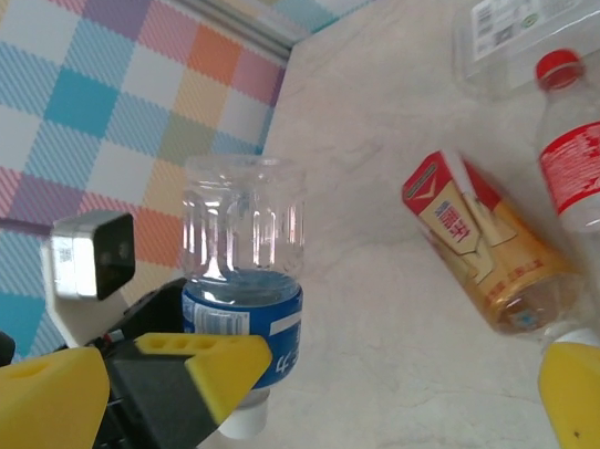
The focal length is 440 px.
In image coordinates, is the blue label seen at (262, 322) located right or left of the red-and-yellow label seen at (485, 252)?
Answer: left
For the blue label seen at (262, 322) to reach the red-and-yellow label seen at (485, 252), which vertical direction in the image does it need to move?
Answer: up
